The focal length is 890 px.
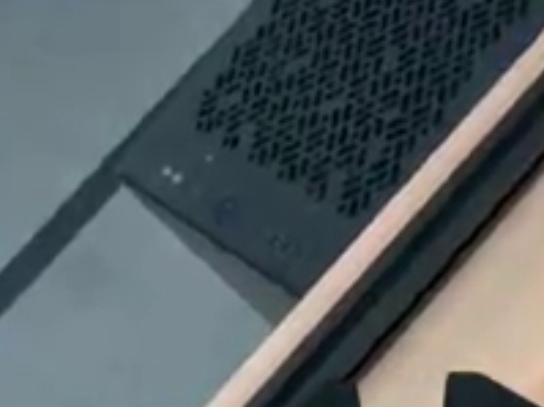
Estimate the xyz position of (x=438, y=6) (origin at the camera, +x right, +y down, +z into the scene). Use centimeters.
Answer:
(12.8, -14.9, 68.2)

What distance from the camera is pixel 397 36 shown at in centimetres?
68.5

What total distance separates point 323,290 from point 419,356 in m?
0.047

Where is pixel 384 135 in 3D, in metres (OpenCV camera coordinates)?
(0.082, -0.049, 0.645)

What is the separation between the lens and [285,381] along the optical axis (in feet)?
1.074

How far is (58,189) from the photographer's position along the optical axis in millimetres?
1592

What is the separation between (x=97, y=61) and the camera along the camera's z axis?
67.51 inches

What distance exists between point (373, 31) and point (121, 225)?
873mm

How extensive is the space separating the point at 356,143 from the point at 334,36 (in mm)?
112

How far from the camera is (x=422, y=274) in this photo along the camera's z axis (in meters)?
0.331

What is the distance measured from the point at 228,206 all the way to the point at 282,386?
349mm

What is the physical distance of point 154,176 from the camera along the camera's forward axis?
2.329 ft

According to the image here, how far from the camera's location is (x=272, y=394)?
326 millimetres

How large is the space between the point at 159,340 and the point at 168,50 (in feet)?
1.875

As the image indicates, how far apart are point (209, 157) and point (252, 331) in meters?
0.647

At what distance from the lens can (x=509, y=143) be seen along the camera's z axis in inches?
13.35

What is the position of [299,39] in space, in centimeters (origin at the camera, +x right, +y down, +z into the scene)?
(2.3, -13.1, 72.4)

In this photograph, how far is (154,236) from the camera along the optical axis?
57.49 inches

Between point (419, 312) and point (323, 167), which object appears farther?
point (323, 167)
